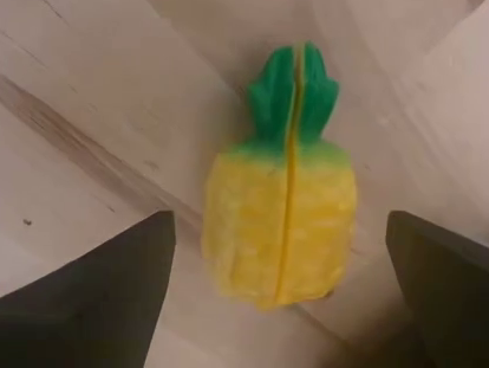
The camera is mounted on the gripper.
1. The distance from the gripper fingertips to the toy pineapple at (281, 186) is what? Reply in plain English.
The straight-line distance between the gripper tips and the toy pineapple at (281, 186) is 0.4 in.
